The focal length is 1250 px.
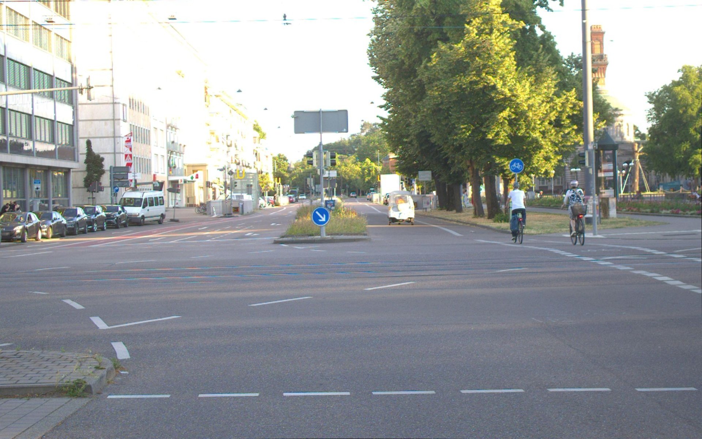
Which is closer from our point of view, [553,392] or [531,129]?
[553,392]

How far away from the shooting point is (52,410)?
9322 millimetres

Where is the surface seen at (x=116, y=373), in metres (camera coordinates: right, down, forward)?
(-1.97, 1.33, 10.62)

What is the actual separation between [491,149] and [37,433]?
183ft

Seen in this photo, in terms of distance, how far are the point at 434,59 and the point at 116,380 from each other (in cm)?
5563

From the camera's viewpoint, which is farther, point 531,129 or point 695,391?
point 531,129

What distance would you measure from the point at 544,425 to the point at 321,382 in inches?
101

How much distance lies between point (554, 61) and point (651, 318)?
4601 cm

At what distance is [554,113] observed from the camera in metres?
60.3

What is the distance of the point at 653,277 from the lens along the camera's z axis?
21.0 metres

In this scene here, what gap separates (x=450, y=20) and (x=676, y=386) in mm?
59501

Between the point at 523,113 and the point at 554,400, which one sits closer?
the point at 554,400

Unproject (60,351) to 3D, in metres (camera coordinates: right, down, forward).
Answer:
(-2.82, 1.33, 12.25)

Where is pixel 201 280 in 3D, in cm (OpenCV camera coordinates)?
(-271, 119, 2297)

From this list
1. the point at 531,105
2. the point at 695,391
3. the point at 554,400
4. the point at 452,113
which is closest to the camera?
the point at 554,400

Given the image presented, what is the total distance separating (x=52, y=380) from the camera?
400 inches

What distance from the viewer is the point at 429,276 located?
2266 cm

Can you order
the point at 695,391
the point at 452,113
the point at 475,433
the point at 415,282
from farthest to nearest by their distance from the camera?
1. the point at 452,113
2. the point at 415,282
3. the point at 695,391
4. the point at 475,433

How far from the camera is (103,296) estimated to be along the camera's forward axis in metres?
19.4

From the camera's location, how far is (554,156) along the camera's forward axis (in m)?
59.7

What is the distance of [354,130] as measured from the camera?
152 ft

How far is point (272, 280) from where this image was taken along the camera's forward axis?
2236cm

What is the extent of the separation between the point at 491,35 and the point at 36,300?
43.4 metres
